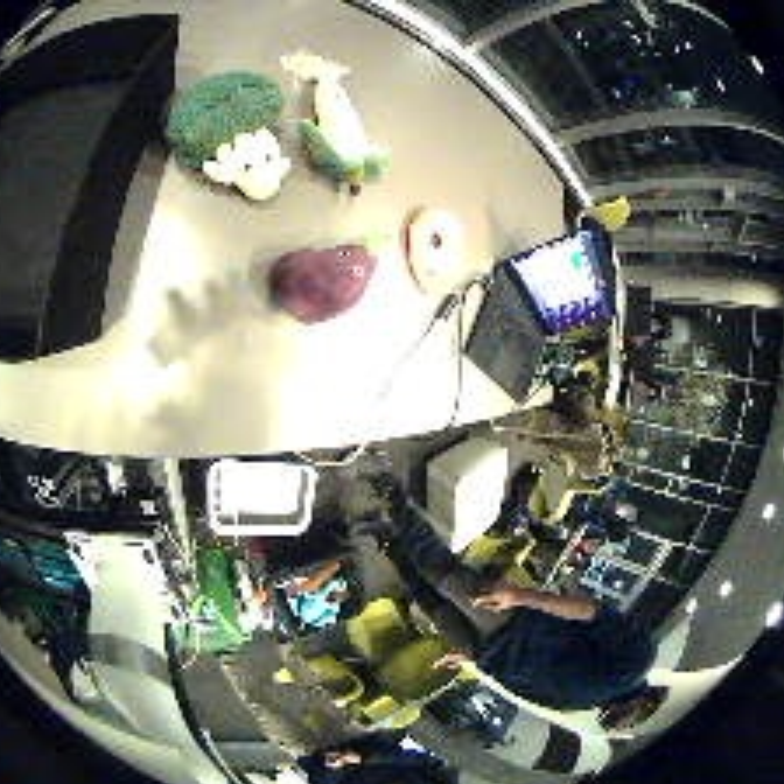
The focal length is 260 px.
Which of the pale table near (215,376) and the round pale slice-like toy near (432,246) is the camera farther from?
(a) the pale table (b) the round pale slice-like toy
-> (b) the round pale slice-like toy
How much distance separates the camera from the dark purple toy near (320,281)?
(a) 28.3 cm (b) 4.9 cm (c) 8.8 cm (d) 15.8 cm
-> (a) 28.3 cm
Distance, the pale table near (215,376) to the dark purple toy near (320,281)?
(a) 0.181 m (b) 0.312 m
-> (a) 0.181 m
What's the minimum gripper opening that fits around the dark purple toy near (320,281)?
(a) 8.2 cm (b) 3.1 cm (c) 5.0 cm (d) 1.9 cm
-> (a) 8.2 cm
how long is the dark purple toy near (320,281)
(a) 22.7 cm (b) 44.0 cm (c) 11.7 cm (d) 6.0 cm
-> (c) 11.7 cm
